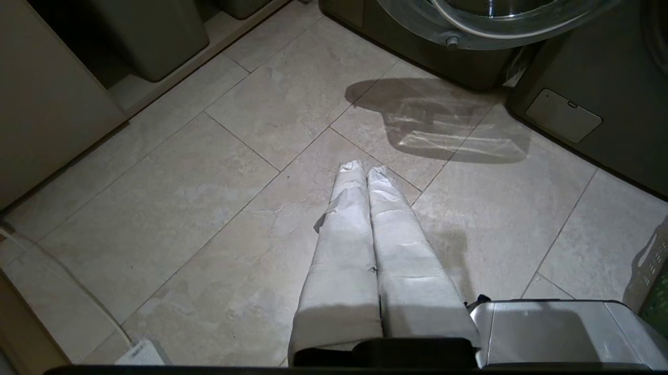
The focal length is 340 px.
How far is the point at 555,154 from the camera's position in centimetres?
96.5

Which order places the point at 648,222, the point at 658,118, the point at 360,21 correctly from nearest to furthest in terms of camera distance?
the point at 658,118 < the point at 648,222 < the point at 360,21

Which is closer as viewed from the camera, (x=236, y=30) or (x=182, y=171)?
(x=182, y=171)

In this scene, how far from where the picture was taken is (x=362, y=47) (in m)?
1.157

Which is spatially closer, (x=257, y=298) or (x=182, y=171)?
(x=257, y=298)

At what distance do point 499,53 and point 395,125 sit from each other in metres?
0.337

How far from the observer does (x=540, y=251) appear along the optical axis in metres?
0.842

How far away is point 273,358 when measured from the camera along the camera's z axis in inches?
28.93

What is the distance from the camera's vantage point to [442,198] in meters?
0.907

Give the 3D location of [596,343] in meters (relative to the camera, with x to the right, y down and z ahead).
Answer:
(0.410, 0.238, 0.520)

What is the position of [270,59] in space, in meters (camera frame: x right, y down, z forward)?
(-0.215, -0.449, 1.132)

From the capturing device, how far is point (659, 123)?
0.766m

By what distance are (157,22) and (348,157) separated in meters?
0.631

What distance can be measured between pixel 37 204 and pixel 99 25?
50.2cm

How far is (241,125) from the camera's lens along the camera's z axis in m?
1.009

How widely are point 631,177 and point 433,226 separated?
0.565m

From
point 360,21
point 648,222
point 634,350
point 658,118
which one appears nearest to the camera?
point 634,350

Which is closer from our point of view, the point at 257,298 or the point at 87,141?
the point at 257,298

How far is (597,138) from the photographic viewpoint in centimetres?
88.2

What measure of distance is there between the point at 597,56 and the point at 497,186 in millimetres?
367

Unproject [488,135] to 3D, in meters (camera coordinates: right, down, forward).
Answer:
(0.458, -0.169, 0.996)

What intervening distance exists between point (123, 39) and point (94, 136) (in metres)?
0.278

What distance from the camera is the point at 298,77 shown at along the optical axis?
3.592ft
